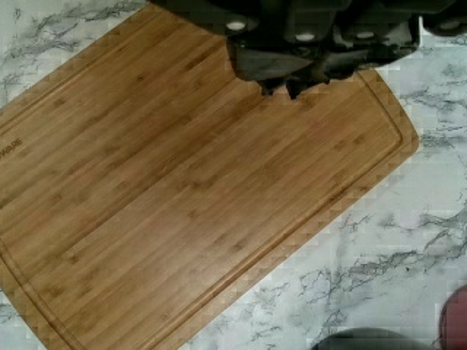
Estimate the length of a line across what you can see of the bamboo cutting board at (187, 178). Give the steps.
True size ≈ 29.2 cm
Opposite edges: (91, 45), (259, 277)
Size in the image = √((259 − 91)² + (277 − 45)²) = 286 px
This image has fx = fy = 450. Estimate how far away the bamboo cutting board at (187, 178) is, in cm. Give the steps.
Depth = focal length × true size ÷ size in the image = 450 × 29.2 ÷ 286 = 45.9 cm
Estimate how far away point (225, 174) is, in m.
0.444
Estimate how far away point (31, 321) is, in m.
0.425
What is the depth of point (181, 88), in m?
0.462
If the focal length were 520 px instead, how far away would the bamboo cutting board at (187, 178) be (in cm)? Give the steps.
Depth = focal length × true size ÷ size in the image = 520 × 29.2 ÷ 286 = 53.1 cm
